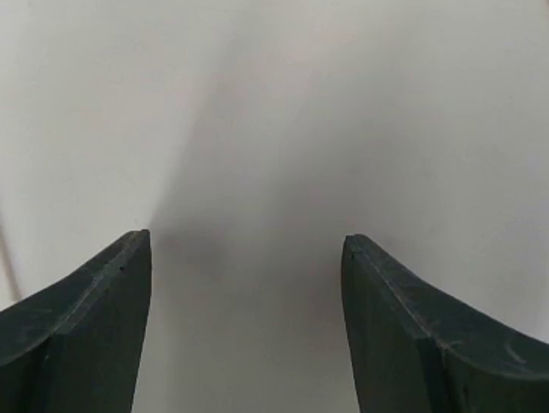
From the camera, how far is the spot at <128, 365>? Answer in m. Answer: ~0.12 metres.
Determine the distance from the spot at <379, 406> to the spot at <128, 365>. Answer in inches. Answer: ~2 inches.
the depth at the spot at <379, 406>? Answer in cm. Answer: ~11 centimetres.
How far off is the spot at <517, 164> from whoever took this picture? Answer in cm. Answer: ~15 centimetres.
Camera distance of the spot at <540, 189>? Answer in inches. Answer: ~6 inches.
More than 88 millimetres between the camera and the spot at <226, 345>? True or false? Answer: True.
